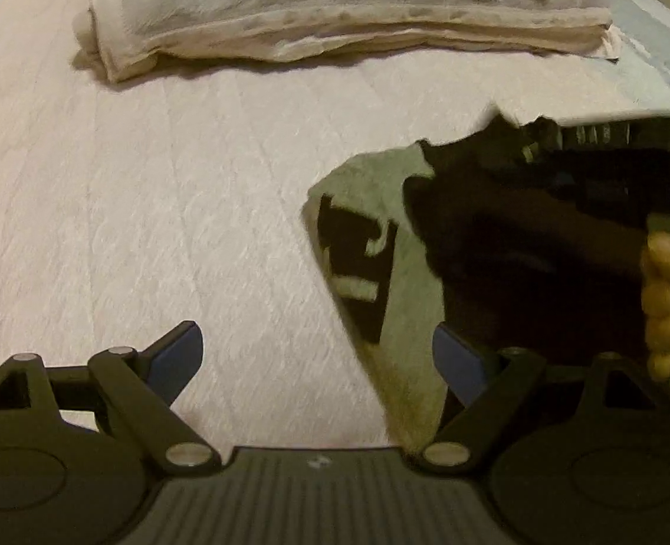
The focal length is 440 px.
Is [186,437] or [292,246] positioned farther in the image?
[292,246]

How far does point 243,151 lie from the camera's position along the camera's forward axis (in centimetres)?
33.4

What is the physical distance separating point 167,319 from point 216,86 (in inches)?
9.53

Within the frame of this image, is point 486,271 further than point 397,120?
No

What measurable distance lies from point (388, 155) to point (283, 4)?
185 millimetres

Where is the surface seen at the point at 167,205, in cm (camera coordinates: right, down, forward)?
(-12.0, -4.6, 29.5)

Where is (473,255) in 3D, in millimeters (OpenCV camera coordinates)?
(91, -10, 279)

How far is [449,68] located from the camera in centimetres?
44.9

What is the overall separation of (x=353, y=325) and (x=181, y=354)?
6.02 inches

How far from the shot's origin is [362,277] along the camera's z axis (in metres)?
0.268

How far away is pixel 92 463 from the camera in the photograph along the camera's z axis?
0.056 m

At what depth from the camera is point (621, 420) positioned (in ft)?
0.214

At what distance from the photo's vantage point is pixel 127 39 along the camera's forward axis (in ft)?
1.046

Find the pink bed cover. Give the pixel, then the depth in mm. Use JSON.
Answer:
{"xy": [94, 178], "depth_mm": 300}

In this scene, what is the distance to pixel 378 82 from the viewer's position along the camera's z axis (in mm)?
412

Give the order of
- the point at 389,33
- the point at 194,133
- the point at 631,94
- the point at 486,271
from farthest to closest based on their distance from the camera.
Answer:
the point at 631,94 → the point at 389,33 → the point at 194,133 → the point at 486,271

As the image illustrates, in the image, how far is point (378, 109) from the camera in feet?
1.270

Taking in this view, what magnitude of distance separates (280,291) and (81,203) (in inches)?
6.60
